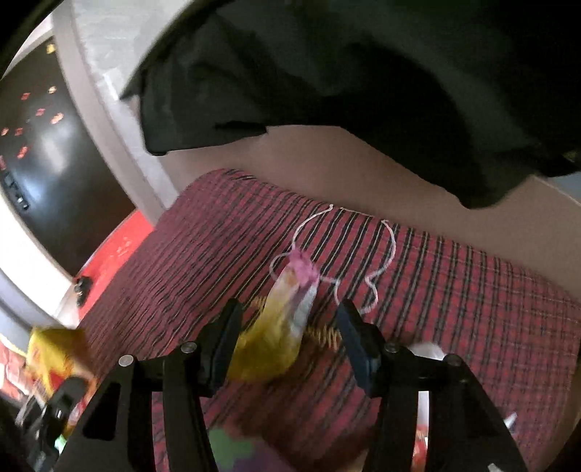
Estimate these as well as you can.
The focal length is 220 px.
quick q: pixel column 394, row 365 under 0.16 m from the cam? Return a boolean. True
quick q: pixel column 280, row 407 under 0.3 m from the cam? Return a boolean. True
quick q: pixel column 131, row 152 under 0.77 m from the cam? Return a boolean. True
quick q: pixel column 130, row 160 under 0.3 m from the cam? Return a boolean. False
